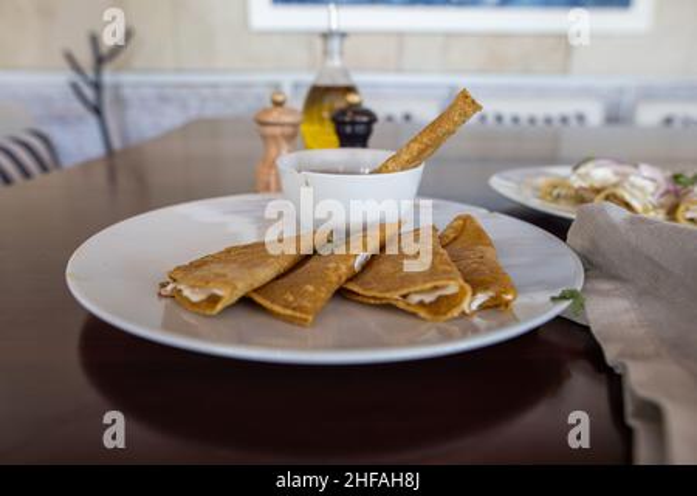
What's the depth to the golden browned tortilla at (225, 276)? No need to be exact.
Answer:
54 centimeters
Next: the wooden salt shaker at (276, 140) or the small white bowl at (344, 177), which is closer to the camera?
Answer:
the small white bowl
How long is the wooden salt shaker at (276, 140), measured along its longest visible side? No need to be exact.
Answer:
9 centimeters
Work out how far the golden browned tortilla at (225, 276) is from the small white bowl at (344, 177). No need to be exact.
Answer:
15 centimeters
